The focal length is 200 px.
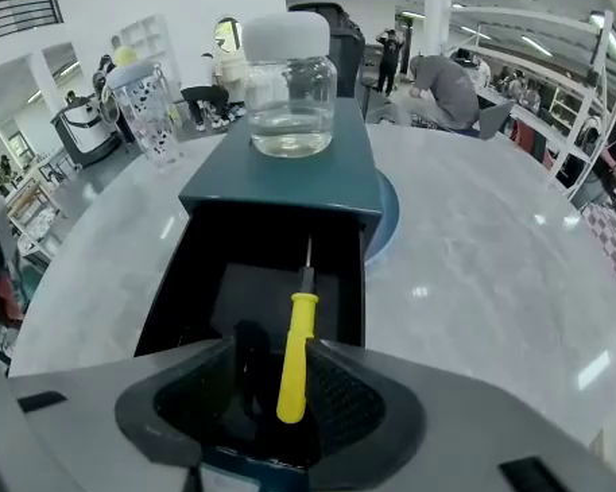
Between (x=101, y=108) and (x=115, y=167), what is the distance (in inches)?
44.57

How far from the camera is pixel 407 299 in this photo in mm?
199

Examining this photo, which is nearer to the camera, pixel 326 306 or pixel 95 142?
pixel 326 306

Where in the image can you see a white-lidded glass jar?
[290, 96]

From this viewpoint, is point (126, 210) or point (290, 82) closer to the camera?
point (290, 82)

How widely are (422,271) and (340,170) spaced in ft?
0.49

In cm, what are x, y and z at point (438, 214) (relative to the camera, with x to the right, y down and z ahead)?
(19.1, -4.3, 27.8)

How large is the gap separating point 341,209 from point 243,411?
0.17 metres

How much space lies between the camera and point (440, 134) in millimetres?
471

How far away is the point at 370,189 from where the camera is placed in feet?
0.47

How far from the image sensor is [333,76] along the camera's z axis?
12.8 cm

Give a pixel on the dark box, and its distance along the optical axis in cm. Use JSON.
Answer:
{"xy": [278, 185], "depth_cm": 14.5}

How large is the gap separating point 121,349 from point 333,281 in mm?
233

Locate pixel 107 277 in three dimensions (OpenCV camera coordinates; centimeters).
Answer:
(-26.5, 4.5, 19.0)

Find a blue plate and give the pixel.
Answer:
(382, 225)

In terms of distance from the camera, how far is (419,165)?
1.179 feet

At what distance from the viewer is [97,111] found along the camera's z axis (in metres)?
1.79

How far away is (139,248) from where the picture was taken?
0.22 meters

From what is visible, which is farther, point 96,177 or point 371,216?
point 96,177

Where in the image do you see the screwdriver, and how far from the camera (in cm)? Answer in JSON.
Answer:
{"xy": [298, 326], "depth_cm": 12.8}

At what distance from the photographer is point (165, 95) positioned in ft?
0.83

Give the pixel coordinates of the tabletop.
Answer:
[483,271]
